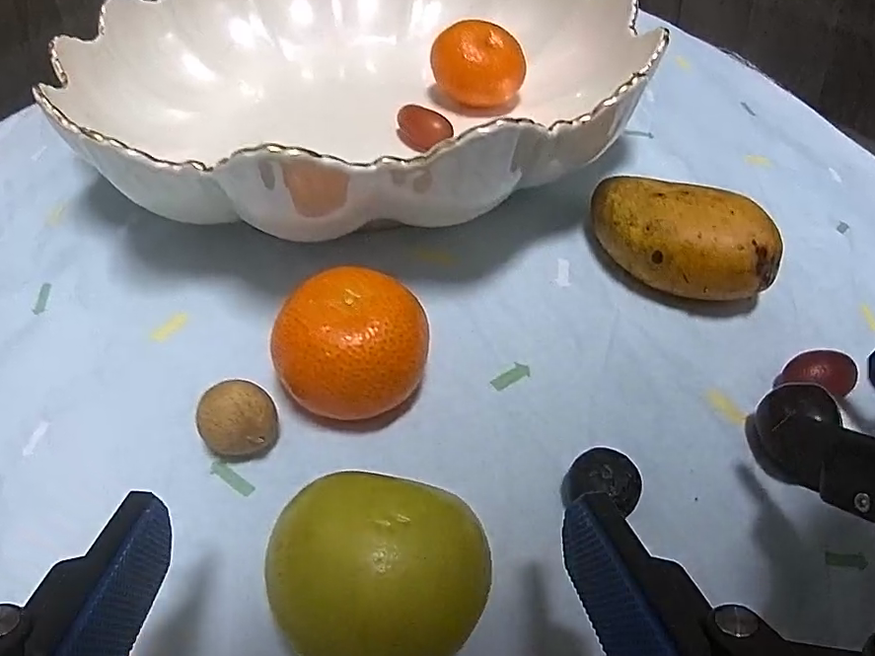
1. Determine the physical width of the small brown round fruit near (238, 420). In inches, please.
0.9
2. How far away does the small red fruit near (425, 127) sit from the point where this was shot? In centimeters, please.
25.1
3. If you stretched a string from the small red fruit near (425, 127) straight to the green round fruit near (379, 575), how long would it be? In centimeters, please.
20.1
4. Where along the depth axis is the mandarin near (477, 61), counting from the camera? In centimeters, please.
25.7
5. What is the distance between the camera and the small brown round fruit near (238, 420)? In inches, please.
6.3
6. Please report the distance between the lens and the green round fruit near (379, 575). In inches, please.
4.1
